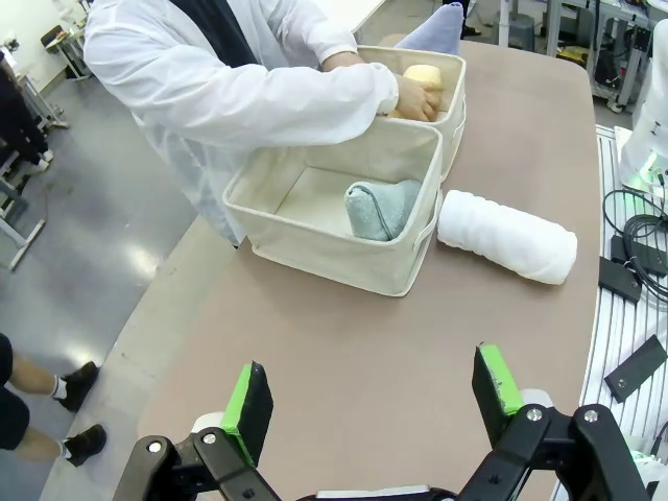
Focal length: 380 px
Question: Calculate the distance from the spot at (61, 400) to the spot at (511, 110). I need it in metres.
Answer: 2.051 m

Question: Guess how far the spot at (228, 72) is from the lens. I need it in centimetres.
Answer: 43.7 cm

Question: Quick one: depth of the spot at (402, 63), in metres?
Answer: 0.680 m

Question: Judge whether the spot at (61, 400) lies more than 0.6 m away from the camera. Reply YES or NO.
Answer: YES

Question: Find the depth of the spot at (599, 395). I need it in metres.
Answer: 0.523 m

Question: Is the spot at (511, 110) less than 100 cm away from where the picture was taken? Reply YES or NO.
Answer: YES

